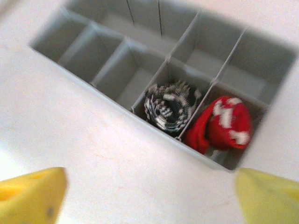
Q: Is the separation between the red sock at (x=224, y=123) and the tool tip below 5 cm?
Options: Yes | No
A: No
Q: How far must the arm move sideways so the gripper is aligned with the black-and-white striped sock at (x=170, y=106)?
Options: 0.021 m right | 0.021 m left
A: 0.021 m right
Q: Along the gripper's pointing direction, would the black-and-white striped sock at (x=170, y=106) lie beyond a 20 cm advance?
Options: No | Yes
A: No
